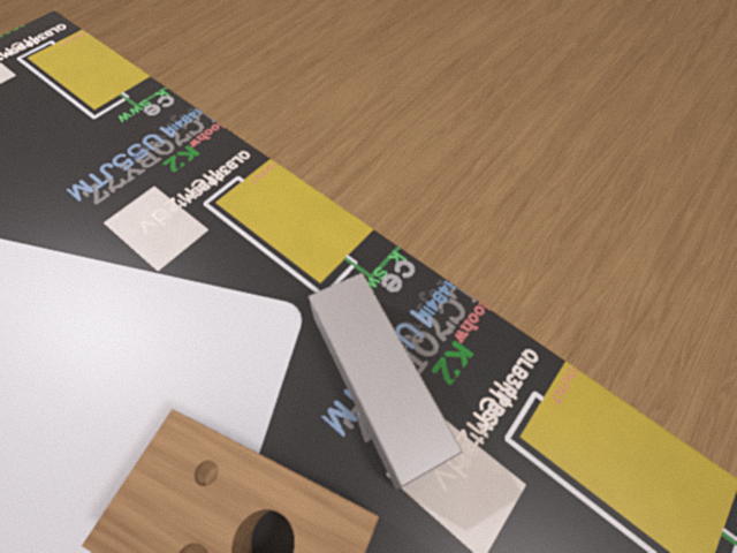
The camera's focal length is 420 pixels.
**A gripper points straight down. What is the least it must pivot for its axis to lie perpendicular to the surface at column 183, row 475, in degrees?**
0°.

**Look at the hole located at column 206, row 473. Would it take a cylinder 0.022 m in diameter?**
No.

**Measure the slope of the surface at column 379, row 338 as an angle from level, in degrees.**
0°.

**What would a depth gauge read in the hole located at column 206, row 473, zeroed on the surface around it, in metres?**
0.005 m.

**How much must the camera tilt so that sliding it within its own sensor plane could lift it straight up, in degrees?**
62°.

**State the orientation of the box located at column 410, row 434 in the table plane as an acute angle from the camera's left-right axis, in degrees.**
63°.

